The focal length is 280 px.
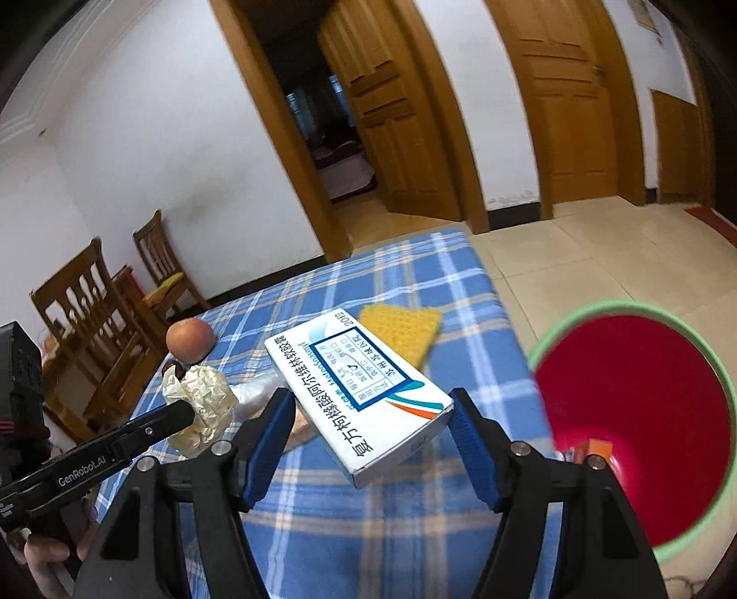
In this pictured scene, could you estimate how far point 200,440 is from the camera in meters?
0.158

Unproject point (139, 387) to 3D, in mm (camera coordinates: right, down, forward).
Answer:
(-915, 268, 830)

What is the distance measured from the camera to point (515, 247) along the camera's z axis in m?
1.275

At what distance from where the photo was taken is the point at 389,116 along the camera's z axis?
1513 mm

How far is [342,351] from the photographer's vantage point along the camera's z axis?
0.129m

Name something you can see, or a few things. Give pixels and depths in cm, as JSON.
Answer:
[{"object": "white-and-teal medicine box", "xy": [363, 396], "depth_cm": 10.8}]

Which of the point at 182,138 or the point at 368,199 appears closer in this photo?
the point at 182,138

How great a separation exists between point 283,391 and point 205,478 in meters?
0.052

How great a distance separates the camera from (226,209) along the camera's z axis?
1467 millimetres

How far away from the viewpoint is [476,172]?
1260 millimetres

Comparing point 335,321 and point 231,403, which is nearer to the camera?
point 335,321

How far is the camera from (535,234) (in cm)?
129.9

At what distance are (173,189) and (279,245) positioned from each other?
0.850 m

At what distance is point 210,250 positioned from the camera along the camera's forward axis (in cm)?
164.3

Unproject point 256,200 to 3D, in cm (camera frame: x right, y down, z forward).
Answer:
(-65.0, -69.2, 144.1)

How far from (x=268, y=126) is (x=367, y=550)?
163.4 cm

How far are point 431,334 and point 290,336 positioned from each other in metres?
0.126

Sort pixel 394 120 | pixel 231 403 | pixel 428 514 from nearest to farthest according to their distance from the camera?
pixel 428 514
pixel 231 403
pixel 394 120
